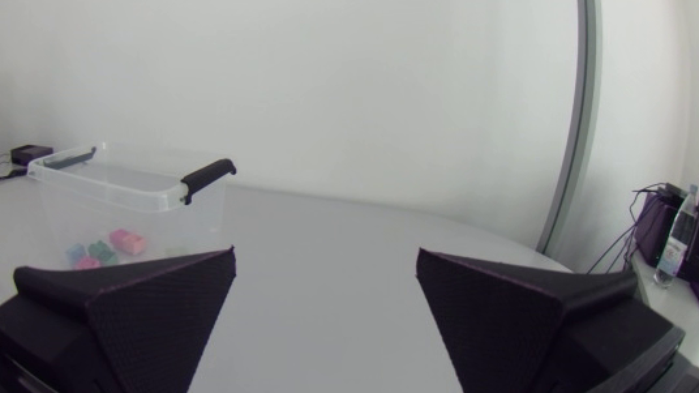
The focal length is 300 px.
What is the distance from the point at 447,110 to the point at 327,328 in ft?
2.048

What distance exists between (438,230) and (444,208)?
15.1 centimetres

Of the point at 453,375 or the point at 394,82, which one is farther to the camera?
the point at 394,82

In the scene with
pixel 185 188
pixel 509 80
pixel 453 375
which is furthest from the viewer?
pixel 509 80

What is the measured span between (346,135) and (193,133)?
1.416 ft

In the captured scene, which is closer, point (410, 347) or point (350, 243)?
point (410, 347)

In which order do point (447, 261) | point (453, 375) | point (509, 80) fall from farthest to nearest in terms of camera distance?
point (509, 80) > point (453, 375) > point (447, 261)

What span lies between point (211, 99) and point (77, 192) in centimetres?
57.0

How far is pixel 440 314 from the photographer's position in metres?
0.096

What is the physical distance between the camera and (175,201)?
0.237 meters

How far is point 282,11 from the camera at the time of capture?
645mm

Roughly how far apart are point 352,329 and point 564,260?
98.4 centimetres

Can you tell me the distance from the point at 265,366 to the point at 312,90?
63.4 centimetres

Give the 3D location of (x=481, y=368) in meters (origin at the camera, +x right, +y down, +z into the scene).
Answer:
(0.039, 0.050, 0.069)

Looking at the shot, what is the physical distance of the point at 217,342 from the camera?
0.931 ft

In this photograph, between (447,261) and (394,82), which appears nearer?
(447,261)

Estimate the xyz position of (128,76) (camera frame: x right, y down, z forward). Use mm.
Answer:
(-681, -366, 675)

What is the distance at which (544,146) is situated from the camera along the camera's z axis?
77.1 cm

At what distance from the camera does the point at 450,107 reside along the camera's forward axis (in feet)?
2.413

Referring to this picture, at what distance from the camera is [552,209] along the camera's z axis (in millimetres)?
619

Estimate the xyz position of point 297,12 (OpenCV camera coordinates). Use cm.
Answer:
(-12.6, -47.1, 64.8)

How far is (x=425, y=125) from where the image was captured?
2.462 feet

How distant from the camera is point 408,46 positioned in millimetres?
683
